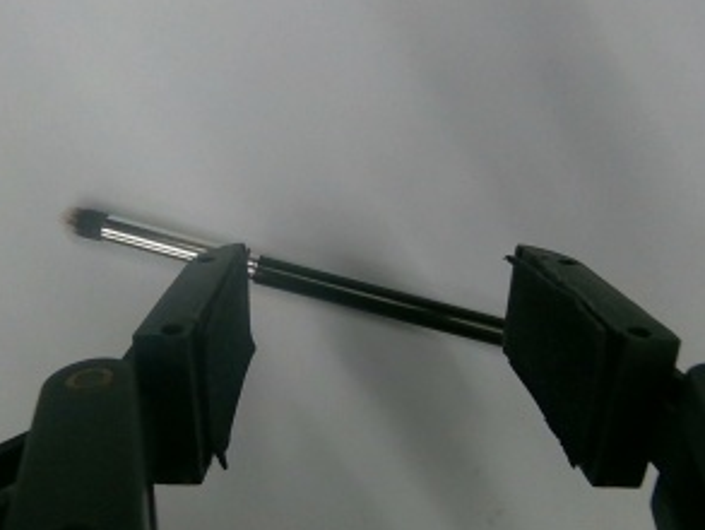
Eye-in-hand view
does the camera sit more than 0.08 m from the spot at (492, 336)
yes

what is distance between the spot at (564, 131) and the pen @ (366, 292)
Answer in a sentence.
The 3D distance between the spot at (564, 131) and the pen @ (366, 292) comes to 0.066 m.

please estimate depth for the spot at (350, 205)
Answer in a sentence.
From the lens, the spot at (350, 205) is about 0.138 m away.

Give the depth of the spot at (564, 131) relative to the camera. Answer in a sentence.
The depth of the spot at (564, 131) is 0.137 m.

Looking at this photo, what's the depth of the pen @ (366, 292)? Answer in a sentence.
Looking through the camera, the pen @ (366, 292) is about 0.138 m away.

